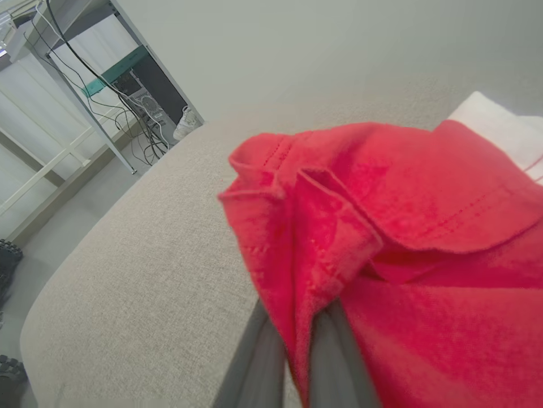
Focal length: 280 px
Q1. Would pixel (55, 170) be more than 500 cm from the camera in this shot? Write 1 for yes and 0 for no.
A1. 0

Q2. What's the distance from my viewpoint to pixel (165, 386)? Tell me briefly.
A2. It's roughly 17.9 cm from the lens.

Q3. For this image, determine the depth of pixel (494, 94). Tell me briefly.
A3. Close to 20.4 cm.

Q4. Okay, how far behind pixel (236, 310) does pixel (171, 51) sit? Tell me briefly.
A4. 67.8 cm more distance.

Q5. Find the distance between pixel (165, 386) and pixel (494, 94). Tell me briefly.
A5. approx 31.6 cm

